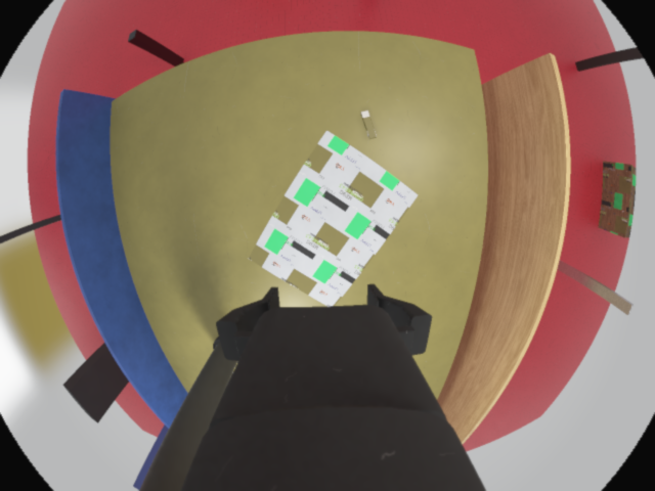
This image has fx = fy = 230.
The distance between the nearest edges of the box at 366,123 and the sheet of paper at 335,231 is 3 centimetres.
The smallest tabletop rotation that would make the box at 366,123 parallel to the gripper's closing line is 74 degrees.
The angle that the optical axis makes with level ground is 72 degrees.
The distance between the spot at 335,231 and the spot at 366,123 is 21 centimetres.
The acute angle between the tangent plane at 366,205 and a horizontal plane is 0 degrees.
